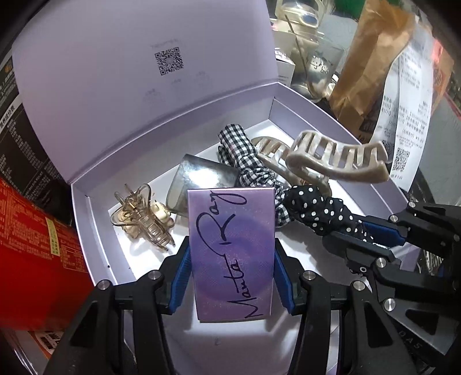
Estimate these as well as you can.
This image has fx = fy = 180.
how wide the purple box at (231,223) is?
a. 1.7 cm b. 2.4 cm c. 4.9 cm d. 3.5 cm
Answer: c
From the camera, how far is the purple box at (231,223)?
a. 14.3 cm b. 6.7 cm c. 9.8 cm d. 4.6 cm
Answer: c
